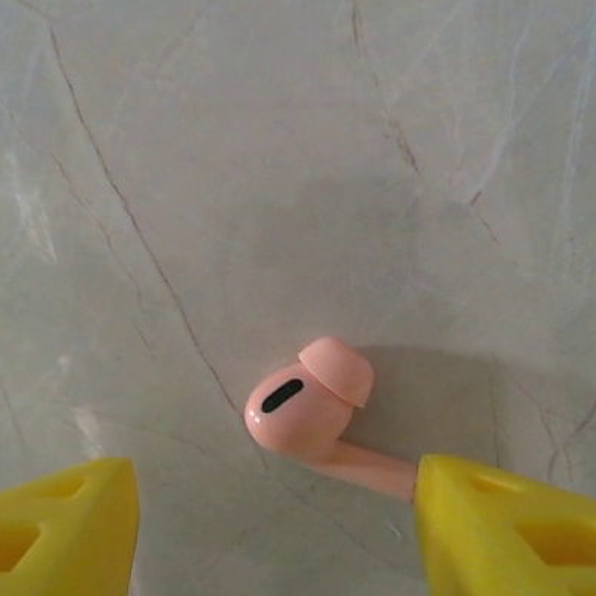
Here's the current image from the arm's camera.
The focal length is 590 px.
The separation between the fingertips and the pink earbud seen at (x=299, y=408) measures 14 mm.
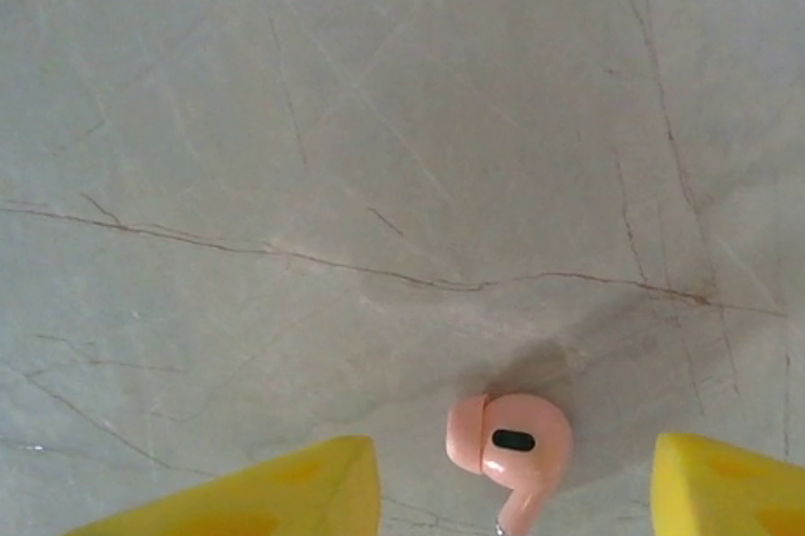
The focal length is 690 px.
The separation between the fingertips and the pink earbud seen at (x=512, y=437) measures 23 mm.
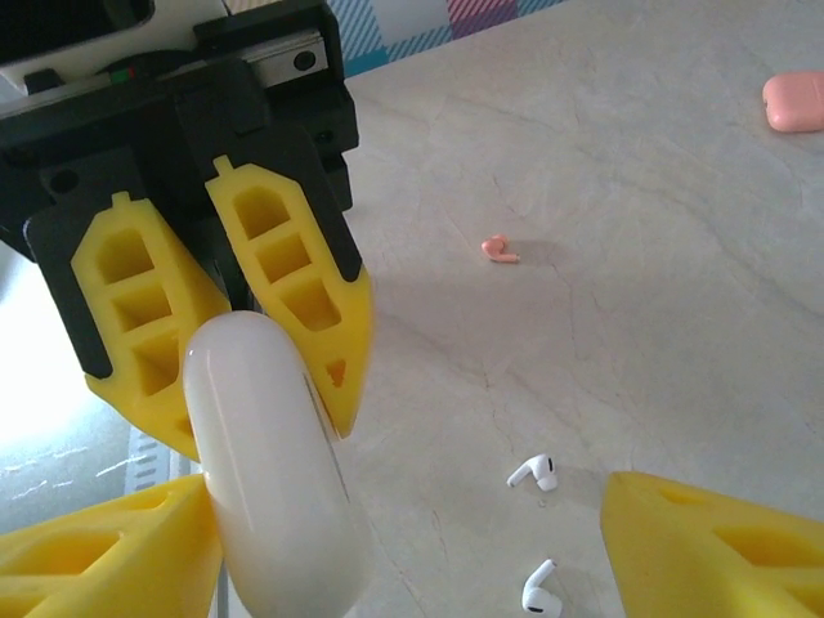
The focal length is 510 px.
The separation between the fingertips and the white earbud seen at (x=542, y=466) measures 253 mm.
